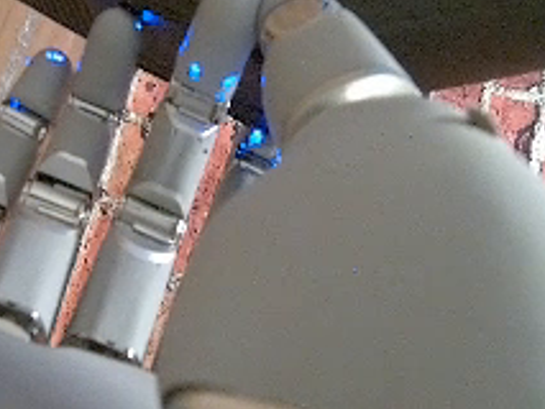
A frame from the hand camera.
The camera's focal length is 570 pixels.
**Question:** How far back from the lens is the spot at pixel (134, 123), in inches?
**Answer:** Around 25.1 in.

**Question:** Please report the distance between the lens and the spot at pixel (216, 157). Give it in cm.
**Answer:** Around 64.8 cm.

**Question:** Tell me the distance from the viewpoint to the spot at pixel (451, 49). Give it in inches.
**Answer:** Around 6.0 in.

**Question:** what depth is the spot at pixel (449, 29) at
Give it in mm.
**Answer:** Around 150 mm.

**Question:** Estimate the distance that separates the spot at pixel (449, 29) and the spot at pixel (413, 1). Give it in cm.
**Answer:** Around 1.1 cm.

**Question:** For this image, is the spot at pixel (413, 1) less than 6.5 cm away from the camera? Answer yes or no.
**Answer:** No.

